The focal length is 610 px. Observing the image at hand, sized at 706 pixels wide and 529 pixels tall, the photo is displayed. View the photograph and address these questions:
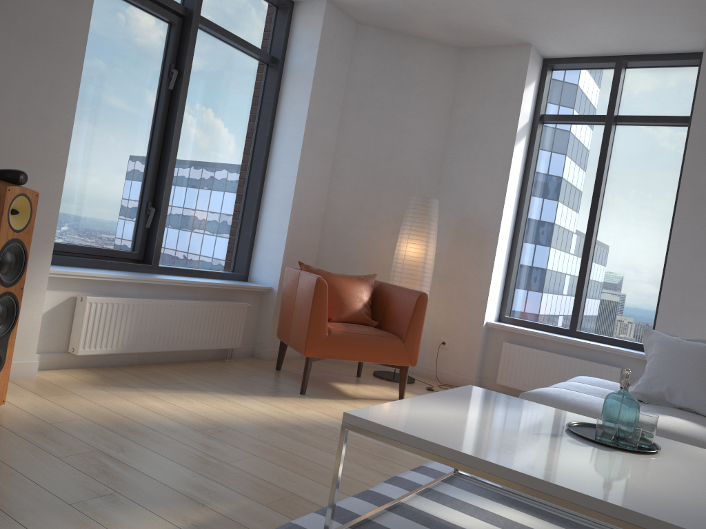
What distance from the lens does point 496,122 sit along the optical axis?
531 cm

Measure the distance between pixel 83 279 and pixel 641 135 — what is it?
4.43m

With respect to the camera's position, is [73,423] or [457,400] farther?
[73,423]

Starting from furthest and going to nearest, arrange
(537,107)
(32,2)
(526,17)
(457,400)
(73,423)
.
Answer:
(537,107) → (526,17) → (32,2) → (73,423) → (457,400)

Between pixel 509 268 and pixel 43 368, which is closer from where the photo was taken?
pixel 43 368

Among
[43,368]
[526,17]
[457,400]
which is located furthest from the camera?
[526,17]

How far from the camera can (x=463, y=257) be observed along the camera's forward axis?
17.6ft

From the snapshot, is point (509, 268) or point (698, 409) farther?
point (509, 268)

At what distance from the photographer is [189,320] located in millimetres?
4327

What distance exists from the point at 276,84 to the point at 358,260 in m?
1.66

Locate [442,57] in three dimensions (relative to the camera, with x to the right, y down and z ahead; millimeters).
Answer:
(806, -1870, 5519)

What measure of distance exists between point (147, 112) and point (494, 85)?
115 inches

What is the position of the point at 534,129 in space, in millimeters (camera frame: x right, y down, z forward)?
(1625, -1206, 5470)

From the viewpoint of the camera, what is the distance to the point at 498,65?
5344 mm

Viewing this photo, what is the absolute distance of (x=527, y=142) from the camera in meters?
5.45

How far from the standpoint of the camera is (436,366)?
17.8 ft

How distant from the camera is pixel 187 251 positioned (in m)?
4.76

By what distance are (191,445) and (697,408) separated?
2603 millimetres

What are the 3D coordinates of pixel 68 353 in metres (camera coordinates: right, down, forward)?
(-1.72, 0.54, 3.69)

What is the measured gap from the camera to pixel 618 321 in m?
5.08

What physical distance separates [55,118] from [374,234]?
9.44 ft

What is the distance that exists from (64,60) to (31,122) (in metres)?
0.39

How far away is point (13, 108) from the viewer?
309cm
